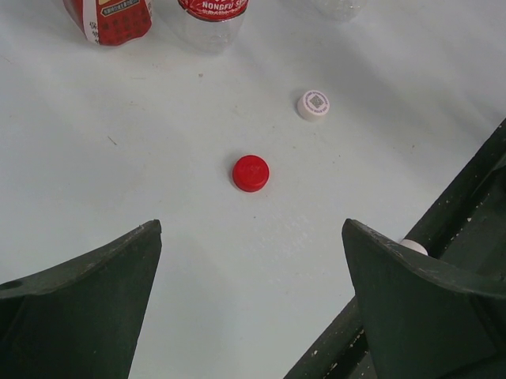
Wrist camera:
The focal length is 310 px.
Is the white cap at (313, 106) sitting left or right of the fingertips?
To line up with the white cap at (313, 106), the gripper must shift right.
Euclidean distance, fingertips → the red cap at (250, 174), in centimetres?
The red cap at (250, 174) sits 12.1 centimeters from the gripper's fingertips.
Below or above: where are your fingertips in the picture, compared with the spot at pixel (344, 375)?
The fingertips appear above the spot at pixel (344, 375) in the picture.
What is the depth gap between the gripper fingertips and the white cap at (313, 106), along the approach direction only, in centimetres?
The gripper's remaining advance to be level with the white cap at (313, 106) is 17.5 centimeters.
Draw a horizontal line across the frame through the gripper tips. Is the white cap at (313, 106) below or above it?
In the frame, the white cap at (313, 106) is above the gripper tips.
